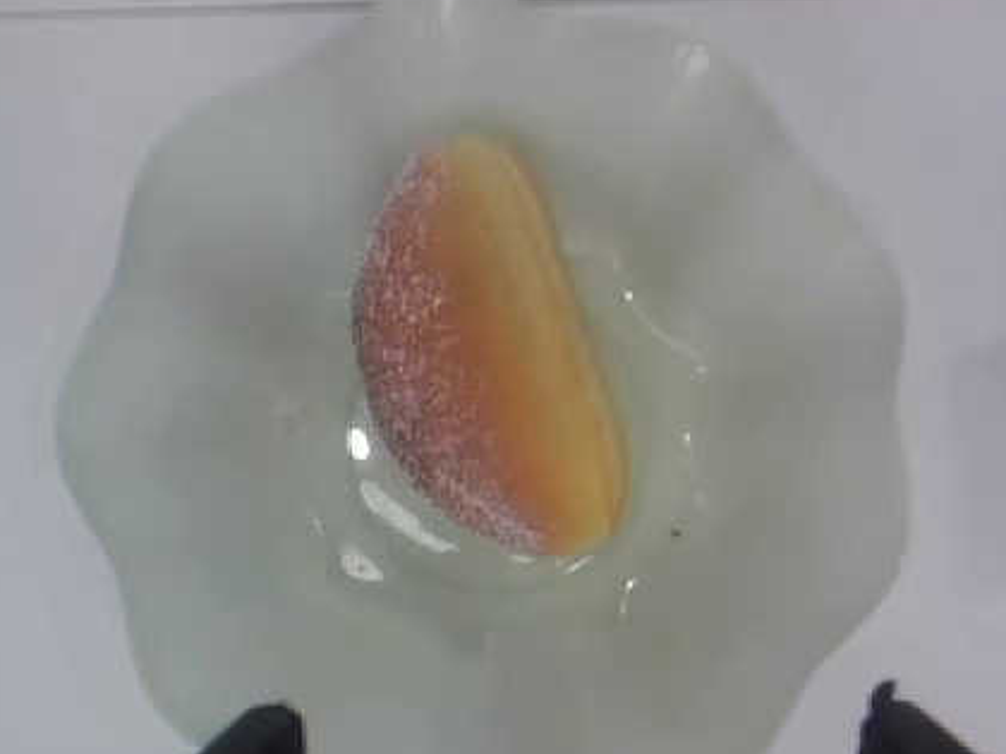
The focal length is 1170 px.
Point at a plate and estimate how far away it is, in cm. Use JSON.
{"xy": [494, 697], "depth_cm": 33.9}
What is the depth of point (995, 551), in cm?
36.7
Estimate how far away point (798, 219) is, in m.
0.314
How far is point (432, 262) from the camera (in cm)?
29.7
